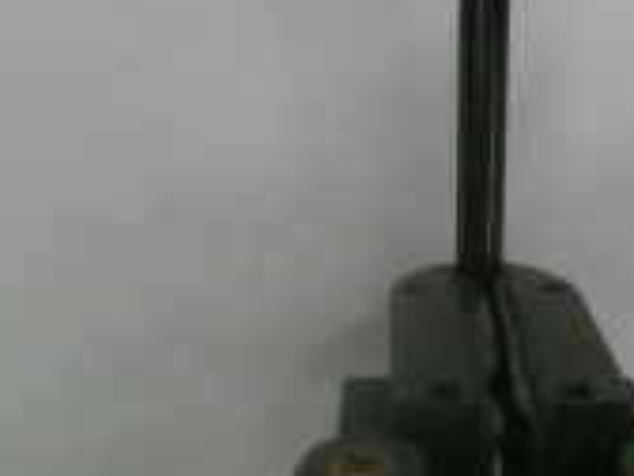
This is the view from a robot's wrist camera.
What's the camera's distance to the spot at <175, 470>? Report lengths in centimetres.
11.9
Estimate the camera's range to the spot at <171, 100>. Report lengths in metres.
0.119
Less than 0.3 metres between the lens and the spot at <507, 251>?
yes
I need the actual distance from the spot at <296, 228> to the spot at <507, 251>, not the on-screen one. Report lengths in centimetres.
3.2
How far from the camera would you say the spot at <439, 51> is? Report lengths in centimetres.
12.2
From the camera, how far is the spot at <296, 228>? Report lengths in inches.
4.7
